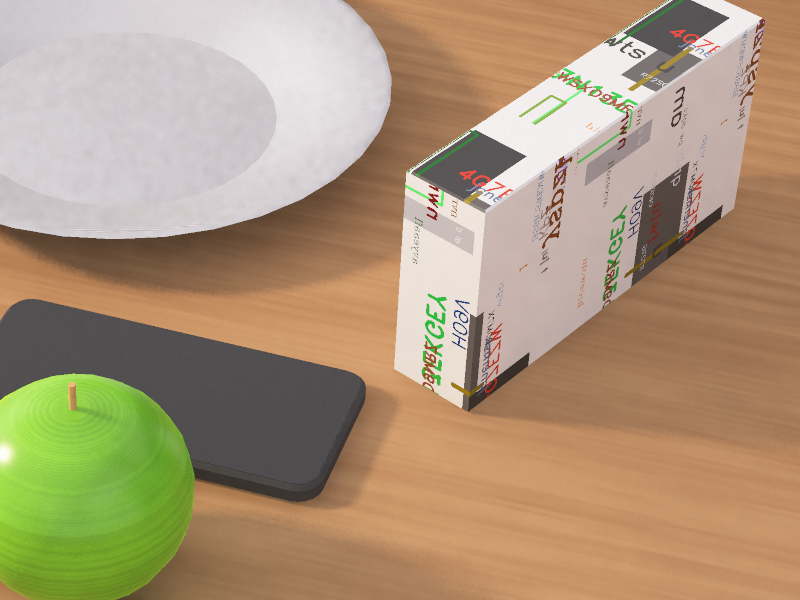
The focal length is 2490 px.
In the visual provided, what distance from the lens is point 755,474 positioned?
2.985 ft

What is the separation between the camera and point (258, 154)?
1.044m

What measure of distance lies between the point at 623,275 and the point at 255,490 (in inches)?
7.32

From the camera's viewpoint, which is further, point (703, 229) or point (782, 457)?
point (703, 229)

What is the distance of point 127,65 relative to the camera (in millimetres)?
1092

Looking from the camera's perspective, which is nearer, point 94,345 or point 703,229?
point 94,345

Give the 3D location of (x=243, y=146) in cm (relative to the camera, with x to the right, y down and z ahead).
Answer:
(-6.6, -6.5, 104.8)

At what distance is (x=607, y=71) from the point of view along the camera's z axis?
0.943m

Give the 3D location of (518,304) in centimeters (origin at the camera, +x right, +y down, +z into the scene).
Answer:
(4.4, 0.2, 92.1)

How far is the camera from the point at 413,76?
110.4 cm

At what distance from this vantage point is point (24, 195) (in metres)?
1.010

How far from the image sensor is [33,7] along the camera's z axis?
111.2 centimetres

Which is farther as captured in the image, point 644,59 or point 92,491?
point 644,59

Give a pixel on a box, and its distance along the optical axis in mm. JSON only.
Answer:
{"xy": [572, 195], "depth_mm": 916}

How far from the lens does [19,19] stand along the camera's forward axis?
110.6cm

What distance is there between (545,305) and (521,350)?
0.019 meters

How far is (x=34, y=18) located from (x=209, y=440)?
11.44 inches

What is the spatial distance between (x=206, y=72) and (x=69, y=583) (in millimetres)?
344
